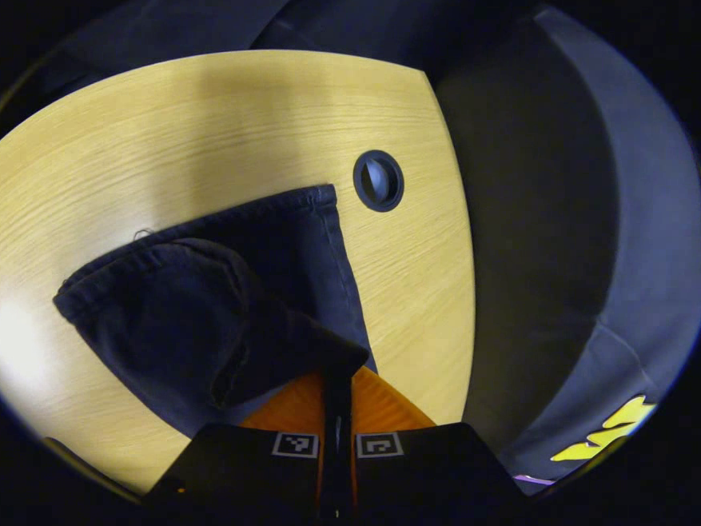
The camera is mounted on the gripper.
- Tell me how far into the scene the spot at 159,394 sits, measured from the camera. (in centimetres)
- 10.8 centimetres
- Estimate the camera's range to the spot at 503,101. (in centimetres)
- 17.5 centimetres
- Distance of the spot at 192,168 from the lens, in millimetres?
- 121 millimetres
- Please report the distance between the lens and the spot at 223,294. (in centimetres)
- 13.5 centimetres
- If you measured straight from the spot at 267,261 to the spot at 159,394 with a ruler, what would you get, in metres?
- 0.129 metres
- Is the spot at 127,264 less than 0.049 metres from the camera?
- No
